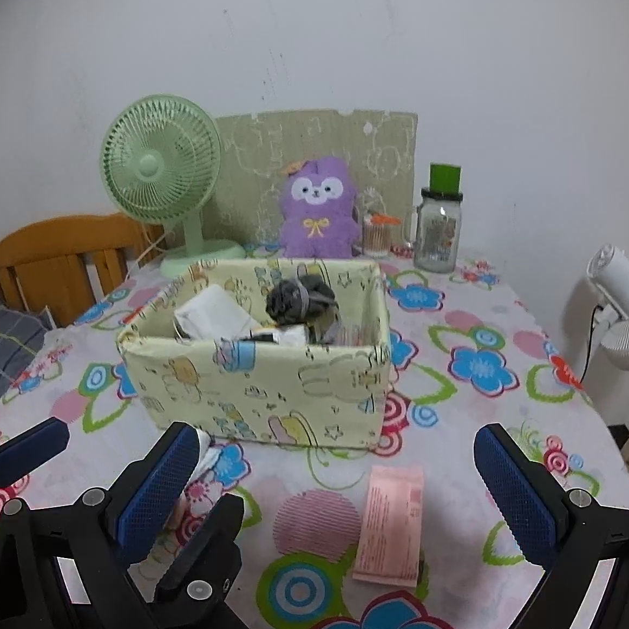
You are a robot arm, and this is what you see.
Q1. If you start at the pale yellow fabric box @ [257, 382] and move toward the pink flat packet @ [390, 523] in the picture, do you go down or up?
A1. down

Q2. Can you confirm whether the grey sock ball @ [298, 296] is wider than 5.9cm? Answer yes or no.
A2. No.

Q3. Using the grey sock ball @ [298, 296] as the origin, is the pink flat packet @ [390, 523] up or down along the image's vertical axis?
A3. down

